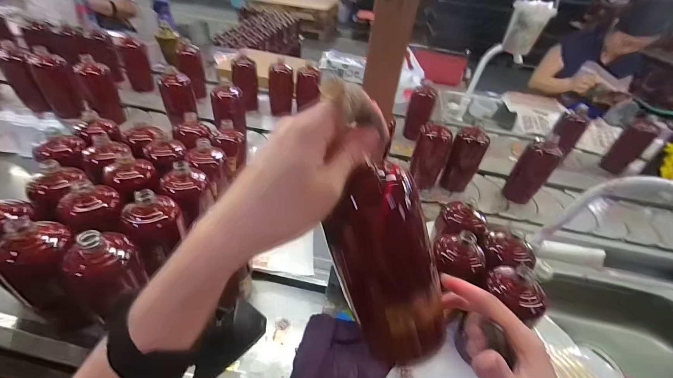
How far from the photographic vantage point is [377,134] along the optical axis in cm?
21.7

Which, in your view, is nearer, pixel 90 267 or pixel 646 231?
pixel 90 267

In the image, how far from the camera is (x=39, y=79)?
842mm

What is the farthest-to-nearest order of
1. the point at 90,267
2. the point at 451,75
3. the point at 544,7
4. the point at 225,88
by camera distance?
1. the point at 451,75
2. the point at 544,7
3. the point at 225,88
4. the point at 90,267

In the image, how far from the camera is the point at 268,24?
7.350 feet

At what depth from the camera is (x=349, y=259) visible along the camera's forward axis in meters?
0.243

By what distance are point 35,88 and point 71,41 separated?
292 millimetres

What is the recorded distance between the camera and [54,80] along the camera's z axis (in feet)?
2.771

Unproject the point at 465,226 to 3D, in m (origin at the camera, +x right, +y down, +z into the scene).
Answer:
(0.223, 0.065, 0.516)

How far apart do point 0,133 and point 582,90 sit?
82.36 inches

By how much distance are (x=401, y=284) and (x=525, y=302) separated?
27.3cm

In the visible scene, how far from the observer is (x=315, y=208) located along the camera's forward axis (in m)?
0.183

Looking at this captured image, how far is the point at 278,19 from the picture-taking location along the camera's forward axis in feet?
7.964

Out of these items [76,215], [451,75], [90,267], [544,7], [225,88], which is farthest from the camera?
[451,75]

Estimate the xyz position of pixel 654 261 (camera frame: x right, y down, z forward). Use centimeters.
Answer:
(89.3, 20.4, 83.8)

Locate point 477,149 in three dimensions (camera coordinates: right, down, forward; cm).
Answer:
(35.2, -9.8, 74.5)

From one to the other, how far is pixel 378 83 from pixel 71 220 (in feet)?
1.580

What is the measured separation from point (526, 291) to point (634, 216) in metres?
0.690

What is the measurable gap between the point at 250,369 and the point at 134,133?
53.3 cm

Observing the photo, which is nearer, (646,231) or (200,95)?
(646,231)

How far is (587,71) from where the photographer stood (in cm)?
135.9

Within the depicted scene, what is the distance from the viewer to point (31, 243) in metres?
0.379

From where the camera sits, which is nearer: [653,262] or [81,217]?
[81,217]
